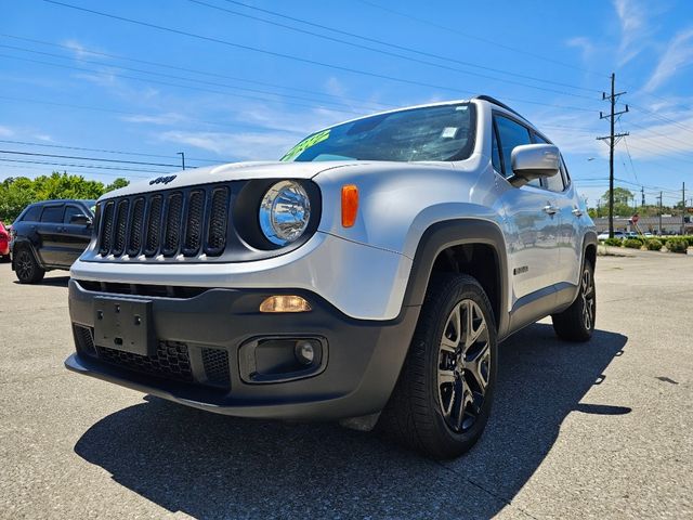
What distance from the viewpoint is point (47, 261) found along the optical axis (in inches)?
384

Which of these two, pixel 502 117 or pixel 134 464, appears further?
pixel 502 117

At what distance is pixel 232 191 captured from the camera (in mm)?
2014

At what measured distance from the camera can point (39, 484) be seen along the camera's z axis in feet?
6.84

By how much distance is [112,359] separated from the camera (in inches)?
94.3

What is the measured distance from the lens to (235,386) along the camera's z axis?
191cm

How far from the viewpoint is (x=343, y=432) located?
2594 millimetres

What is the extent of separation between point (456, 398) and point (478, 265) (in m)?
0.81

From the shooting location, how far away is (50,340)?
4.77 meters

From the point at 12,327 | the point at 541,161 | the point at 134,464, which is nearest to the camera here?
the point at 134,464

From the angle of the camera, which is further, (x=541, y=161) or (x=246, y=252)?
(x=541, y=161)

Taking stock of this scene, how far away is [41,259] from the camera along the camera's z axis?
9.80m

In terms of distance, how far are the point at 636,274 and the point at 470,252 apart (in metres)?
12.4

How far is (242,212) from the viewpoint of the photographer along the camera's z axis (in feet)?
6.54

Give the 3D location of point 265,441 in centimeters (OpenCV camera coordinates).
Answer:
(-38, 85, 248)

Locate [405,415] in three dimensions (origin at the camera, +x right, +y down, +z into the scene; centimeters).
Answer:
(24, 62, 214)

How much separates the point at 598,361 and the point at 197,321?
3376 millimetres

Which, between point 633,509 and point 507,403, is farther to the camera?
point 507,403

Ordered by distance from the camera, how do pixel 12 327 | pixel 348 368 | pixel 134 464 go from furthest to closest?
pixel 12 327, pixel 134 464, pixel 348 368

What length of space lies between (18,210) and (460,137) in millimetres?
75283

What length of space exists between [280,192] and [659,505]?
179 centimetres

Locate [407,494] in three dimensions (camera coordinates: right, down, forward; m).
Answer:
(0.23, 0.88, 2.01)

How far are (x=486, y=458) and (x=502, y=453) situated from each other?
10 centimetres
